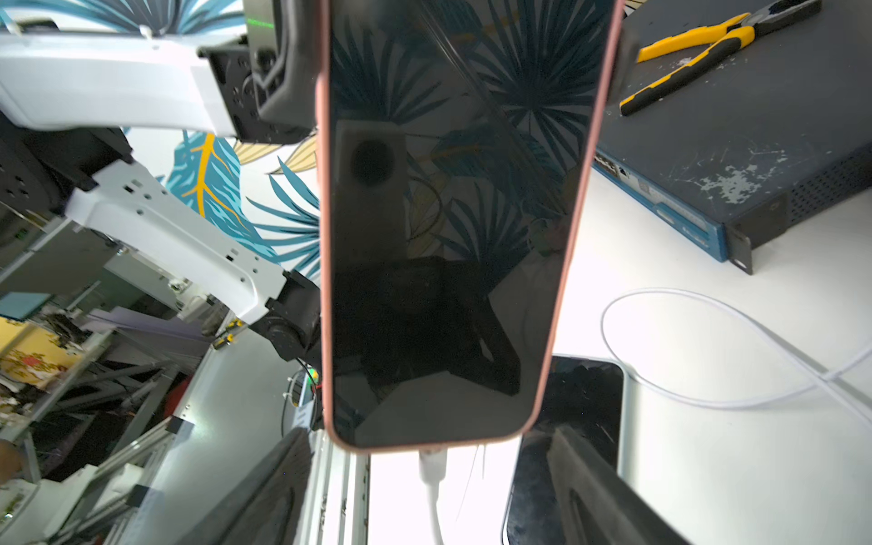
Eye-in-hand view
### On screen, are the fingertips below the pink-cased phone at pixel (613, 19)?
Yes.

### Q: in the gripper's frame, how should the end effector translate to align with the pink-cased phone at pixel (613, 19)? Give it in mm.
44mm to the right and 105mm up, roughly.

